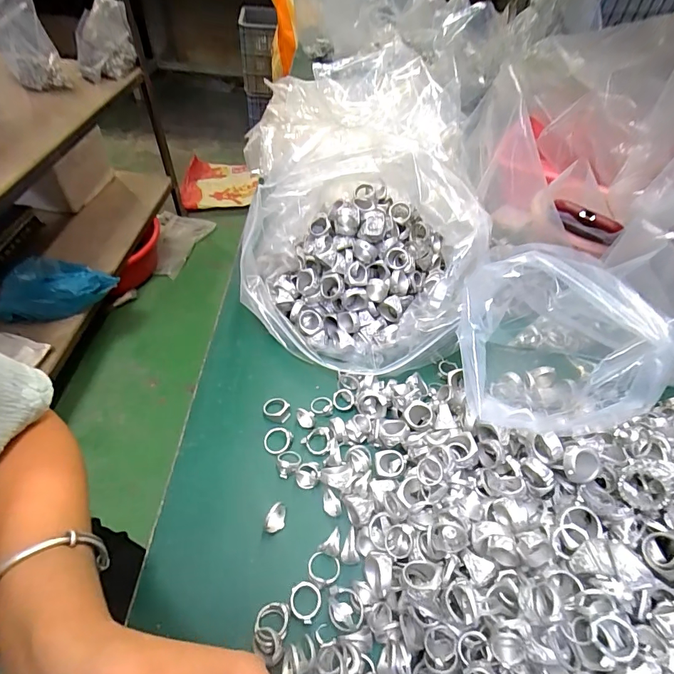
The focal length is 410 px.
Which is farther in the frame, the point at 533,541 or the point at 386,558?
the point at 386,558

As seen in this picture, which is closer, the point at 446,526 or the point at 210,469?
the point at 446,526

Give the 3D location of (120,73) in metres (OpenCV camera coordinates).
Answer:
(-0.650, -0.791, 1.225)

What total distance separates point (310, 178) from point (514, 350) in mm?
293

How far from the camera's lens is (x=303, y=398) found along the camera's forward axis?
1.318 ft

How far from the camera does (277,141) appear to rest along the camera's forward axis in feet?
1.88

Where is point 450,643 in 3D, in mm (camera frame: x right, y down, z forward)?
(74, 198, 264)

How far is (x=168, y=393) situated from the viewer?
3.983 feet

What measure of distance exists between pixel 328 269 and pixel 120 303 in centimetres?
122.0

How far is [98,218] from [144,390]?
0.62 m

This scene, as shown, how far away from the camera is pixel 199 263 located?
1.57m

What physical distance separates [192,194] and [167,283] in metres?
0.54

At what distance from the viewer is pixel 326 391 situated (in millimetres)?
406

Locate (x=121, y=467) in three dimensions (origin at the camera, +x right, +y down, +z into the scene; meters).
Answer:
(-0.556, 0.335, 1.051)

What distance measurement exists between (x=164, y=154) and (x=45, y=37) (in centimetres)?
68.1

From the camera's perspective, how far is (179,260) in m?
1.55

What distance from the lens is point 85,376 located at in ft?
3.96

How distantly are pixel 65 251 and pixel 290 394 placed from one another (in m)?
1.24

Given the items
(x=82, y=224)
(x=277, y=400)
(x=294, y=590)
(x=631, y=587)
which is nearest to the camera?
(x=631, y=587)

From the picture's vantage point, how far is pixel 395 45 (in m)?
0.67

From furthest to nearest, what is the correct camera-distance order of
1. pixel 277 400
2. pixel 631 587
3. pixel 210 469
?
pixel 277 400 > pixel 210 469 > pixel 631 587

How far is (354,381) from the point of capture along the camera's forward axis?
0.41m

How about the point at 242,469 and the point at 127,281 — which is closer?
the point at 242,469
